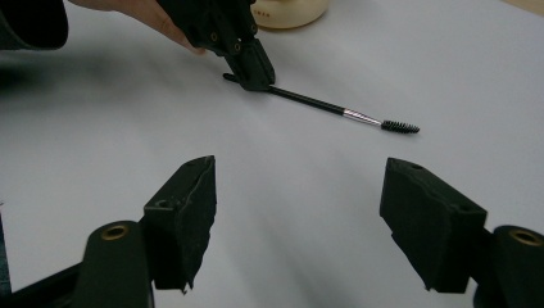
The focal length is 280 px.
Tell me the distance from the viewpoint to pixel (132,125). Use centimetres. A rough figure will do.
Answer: Around 23 cm.
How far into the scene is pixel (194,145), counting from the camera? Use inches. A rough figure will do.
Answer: Maybe 8 in.
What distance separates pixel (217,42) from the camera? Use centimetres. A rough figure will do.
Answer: Somewhere near 20 cm.
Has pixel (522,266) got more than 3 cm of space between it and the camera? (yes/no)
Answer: yes
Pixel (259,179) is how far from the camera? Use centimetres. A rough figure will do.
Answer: About 19 cm from the camera.
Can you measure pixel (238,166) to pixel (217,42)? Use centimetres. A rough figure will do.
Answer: Estimated: 9 cm.
